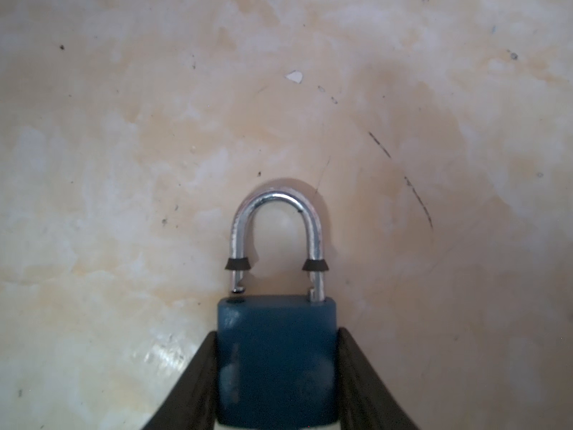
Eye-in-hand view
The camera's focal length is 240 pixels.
- Can you tell me whether the point at column 529, row 34 or the point at column 293, row 387 is closer to the camera? Answer in a sentence.
- It's the point at column 293, row 387.
- Which of the point at column 229, row 352 and the point at column 247, row 192 is the camera farther from? Answer in a sentence.
- The more distant is the point at column 247, row 192.
- What's the camera's distance to the point at column 559, row 348? Answer in a sentence.
- It's roughly 10.5cm from the lens.
- Find the depth of the point at column 186, row 345. Tell me briefly.
- Approximately 9.9cm.
- Could you work out the distance between the point at column 559, row 348 and the point at column 229, row 352? Answer in a sentence.
- I get 13.3cm.
